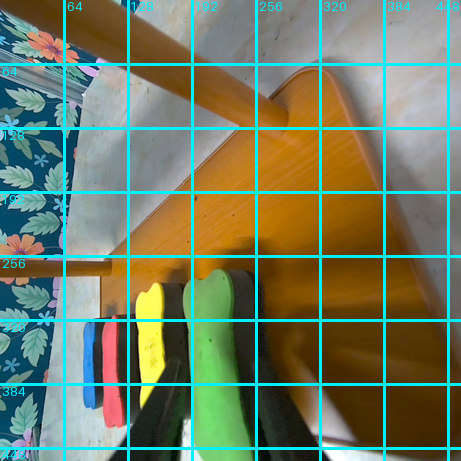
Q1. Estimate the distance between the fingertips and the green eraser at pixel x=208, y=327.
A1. 20 millimetres

